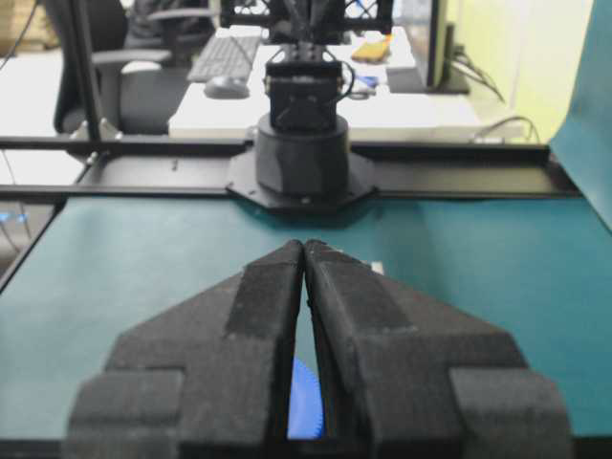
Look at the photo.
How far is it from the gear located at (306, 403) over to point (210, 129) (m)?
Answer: 0.697
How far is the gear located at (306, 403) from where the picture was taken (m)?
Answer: 0.453
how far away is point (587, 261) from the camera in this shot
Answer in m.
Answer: 0.687
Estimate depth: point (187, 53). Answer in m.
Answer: 2.315
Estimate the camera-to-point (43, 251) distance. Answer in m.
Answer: 0.692
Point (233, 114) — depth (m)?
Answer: 1.108
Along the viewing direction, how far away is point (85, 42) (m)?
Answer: 0.849
